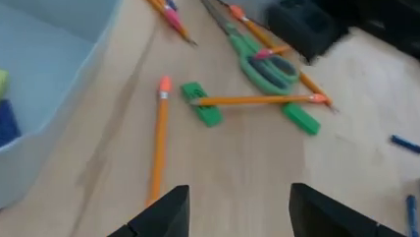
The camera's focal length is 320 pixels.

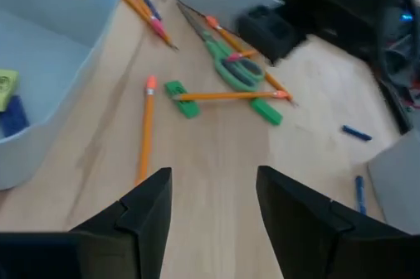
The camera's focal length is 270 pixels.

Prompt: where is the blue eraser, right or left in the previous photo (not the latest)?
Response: Left

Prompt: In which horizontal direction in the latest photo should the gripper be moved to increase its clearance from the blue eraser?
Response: Right

